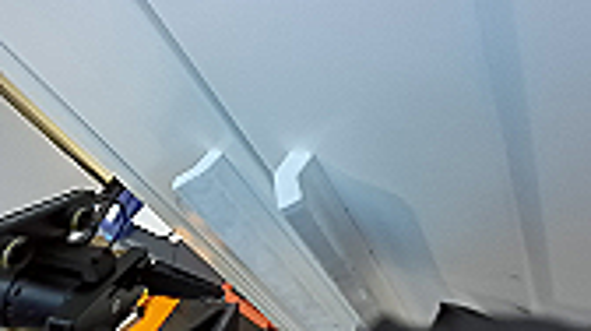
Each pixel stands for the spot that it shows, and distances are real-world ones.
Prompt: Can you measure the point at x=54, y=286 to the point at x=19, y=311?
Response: 0.026 metres

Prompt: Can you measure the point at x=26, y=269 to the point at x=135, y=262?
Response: 0.077 metres

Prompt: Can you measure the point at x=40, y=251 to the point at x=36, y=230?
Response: 0.017 metres

